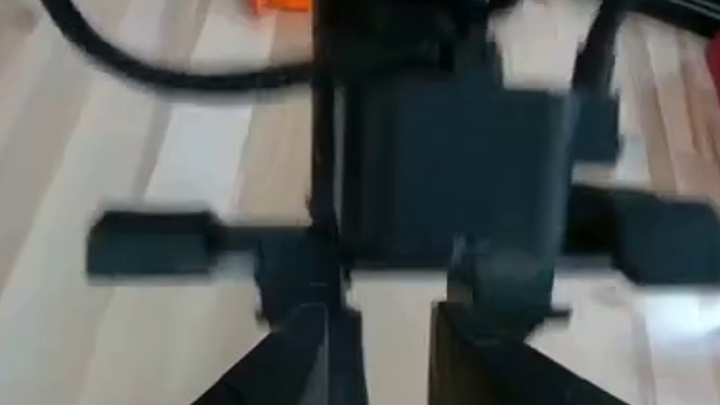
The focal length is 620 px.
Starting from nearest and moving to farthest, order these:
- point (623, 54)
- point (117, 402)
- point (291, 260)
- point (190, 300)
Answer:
point (291, 260) < point (117, 402) < point (190, 300) < point (623, 54)

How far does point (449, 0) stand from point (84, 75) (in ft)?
0.821

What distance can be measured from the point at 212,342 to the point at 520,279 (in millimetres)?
167

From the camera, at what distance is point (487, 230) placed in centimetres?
12.6

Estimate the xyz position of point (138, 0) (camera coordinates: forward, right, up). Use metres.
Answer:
(0.391, -0.139, 0.126)

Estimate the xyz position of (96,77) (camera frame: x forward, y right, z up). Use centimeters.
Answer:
(35.2, -15.0, 7.1)

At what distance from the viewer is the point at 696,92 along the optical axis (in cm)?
52.6

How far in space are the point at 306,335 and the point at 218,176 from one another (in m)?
0.266

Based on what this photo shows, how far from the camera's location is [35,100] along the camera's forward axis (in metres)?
0.331

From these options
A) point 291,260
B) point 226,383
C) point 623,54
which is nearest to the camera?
point 226,383

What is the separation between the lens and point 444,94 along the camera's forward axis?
0.406ft

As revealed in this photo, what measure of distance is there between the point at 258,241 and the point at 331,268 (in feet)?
0.073

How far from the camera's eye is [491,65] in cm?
18.4

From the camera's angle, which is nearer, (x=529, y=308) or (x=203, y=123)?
(x=529, y=308)

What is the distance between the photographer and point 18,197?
11.83 inches

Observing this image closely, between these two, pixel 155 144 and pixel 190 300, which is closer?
pixel 190 300

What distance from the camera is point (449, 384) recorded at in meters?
0.094

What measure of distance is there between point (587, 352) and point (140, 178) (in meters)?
0.268

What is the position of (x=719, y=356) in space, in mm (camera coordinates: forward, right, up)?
(389, 223, -96)

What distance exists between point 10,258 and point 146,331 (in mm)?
72

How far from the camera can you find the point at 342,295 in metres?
0.179

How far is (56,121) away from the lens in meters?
0.329
